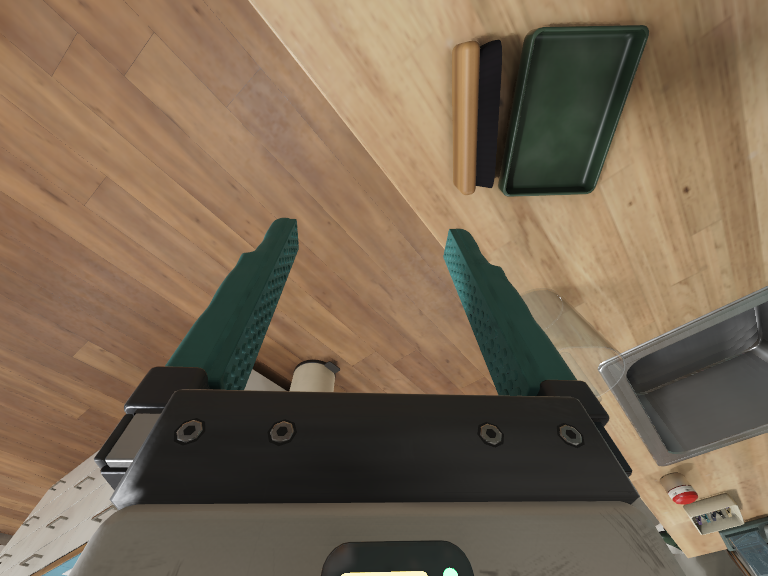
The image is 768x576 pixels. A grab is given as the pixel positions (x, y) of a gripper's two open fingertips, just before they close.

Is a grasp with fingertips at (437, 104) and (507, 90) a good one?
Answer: Yes

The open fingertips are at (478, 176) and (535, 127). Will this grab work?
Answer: No

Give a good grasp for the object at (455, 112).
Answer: [[439, 106], [502, 143]]

